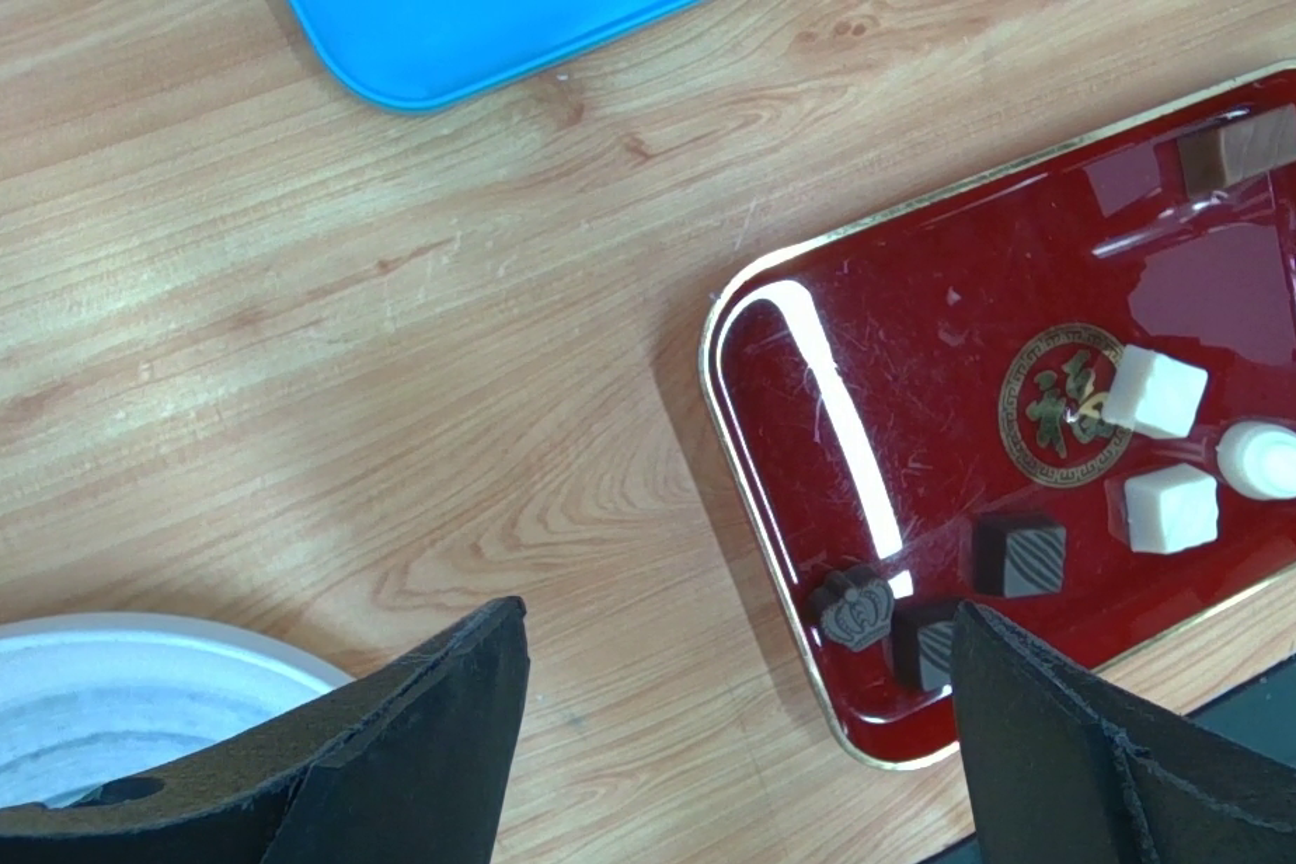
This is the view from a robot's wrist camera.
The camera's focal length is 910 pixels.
**In the picture, is moving to the white cube at <1169, 495> from the centre a move towards or away from the left edge?
[1] towards [2] away from**
[2] away from

**In a selfie-style mirrored version of this photo, is the glossy red tray at <881, 331> on the right side?
[1] no [2] yes**
[1] no

